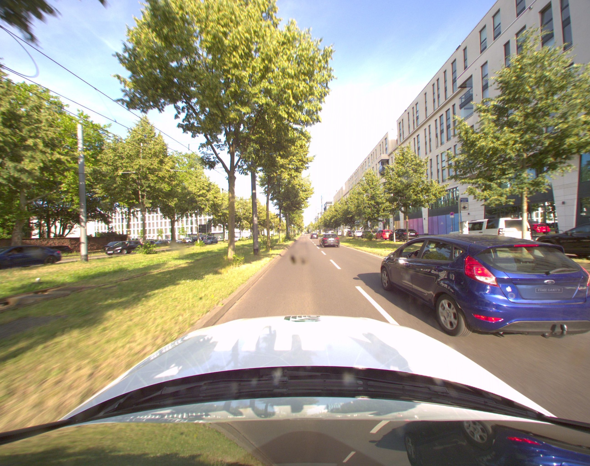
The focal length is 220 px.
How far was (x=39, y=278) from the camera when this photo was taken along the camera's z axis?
841 cm

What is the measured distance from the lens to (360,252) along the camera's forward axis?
16.0 meters

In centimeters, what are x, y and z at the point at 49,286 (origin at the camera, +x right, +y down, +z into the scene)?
(-777, 167, 687)

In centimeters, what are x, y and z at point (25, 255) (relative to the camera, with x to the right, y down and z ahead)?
(-1628, 140, 1314)

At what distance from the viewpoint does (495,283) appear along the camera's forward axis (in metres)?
2.53

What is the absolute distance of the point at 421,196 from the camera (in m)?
17.4

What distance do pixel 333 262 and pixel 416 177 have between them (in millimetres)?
11348

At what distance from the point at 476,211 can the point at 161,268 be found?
112 ft

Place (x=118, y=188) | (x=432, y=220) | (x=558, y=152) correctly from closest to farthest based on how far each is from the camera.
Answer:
(x=558, y=152)
(x=118, y=188)
(x=432, y=220)

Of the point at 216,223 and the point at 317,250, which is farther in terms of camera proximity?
the point at 216,223

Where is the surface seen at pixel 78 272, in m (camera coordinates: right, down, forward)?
(-9.70, 1.74, 9.70)

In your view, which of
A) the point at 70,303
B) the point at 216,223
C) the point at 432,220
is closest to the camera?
the point at 70,303

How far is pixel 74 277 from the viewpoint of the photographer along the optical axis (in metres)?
7.92

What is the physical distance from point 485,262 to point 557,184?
85.3ft

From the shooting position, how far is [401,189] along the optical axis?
1841 centimetres

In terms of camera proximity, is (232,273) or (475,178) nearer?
(232,273)

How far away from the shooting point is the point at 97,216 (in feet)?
122

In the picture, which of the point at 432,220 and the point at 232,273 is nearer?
the point at 232,273

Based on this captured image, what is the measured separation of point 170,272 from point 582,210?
30.3 meters

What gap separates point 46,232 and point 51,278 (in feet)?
173

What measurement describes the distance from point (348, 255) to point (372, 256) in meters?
1.65

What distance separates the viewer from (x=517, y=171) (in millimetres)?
8883

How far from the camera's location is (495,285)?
2.53 metres
